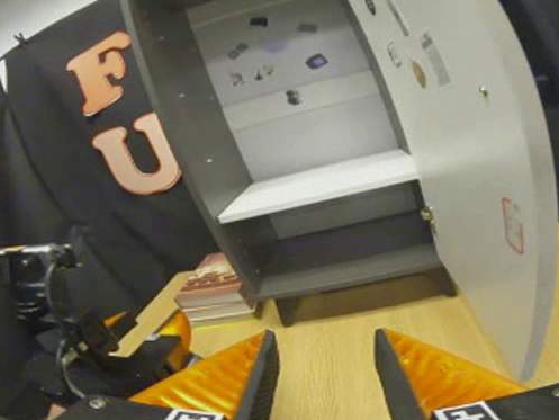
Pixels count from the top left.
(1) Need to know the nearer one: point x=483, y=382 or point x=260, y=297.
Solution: Point x=483, y=382, it seems.
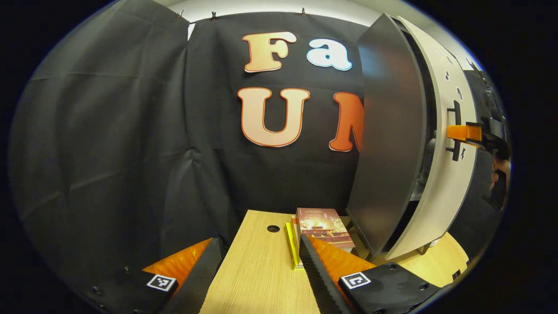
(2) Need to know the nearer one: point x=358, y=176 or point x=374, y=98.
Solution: Point x=374, y=98, it seems.
